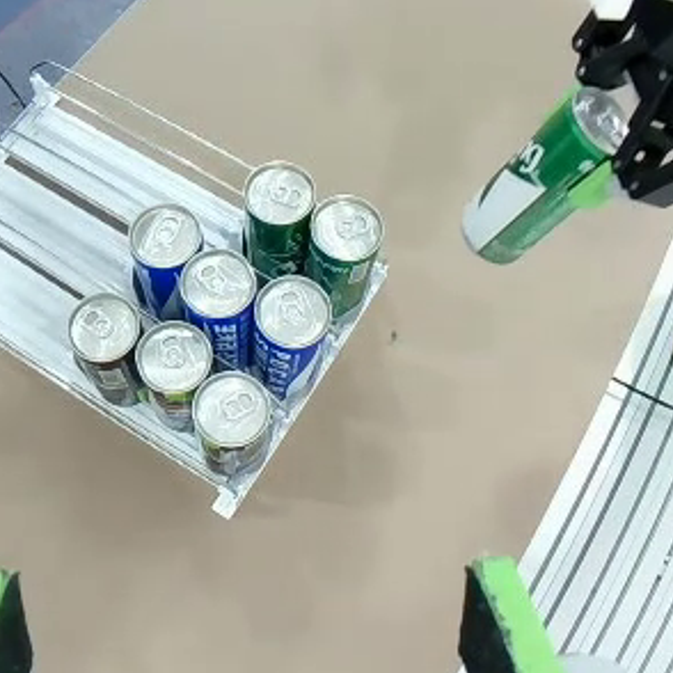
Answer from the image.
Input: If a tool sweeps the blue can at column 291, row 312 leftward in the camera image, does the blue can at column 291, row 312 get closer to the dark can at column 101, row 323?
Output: yes
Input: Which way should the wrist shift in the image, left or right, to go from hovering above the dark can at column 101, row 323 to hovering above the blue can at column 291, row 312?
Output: right
